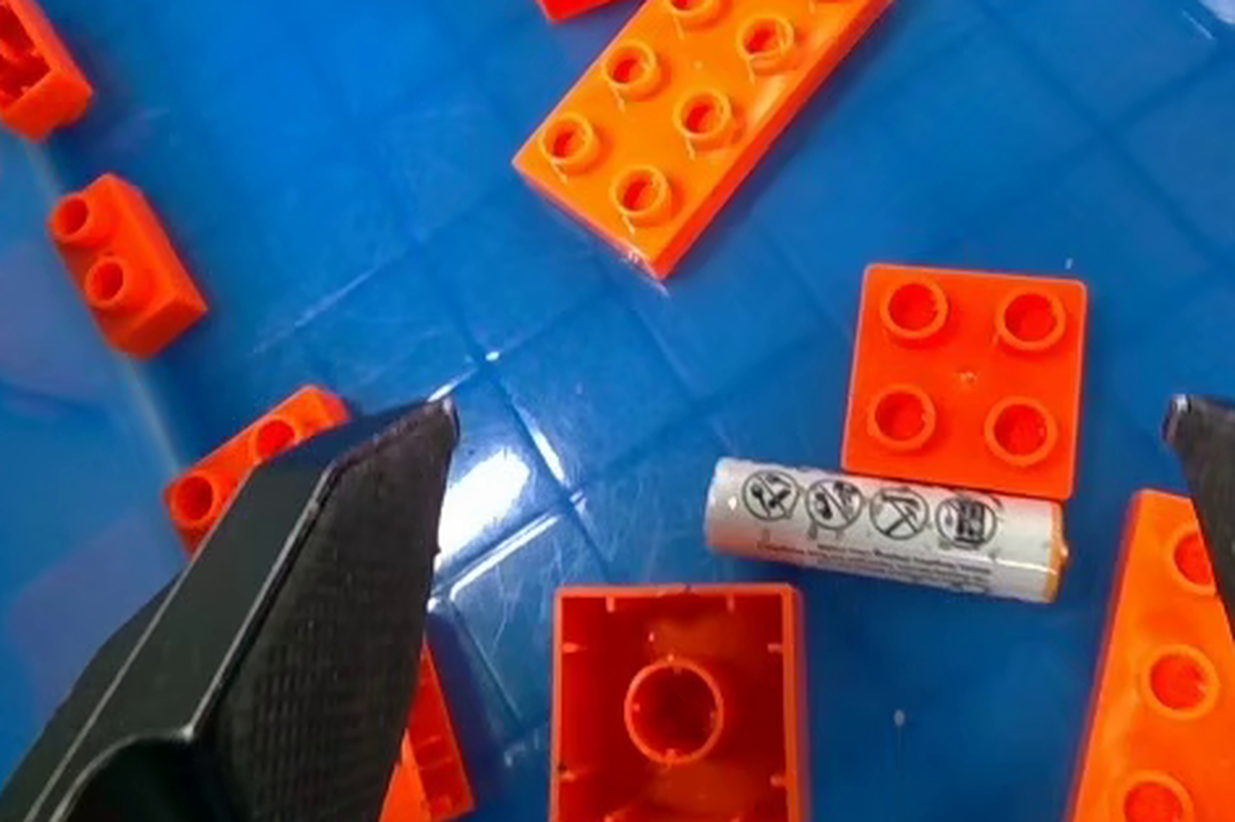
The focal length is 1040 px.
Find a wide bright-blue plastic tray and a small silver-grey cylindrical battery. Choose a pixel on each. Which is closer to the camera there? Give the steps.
Wide bright-blue plastic tray: pixel (1150, 76), depth ≈ 16.0 cm
Small silver-grey cylindrical battery: pixel (936, 536), depth ≈ 13.4 cm
Comparison: 13.4 < 16.0
Closer to the camera: small silver-grey cylindrical battery
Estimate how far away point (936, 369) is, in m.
0.145
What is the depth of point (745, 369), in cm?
15.9
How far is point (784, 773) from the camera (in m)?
0.126
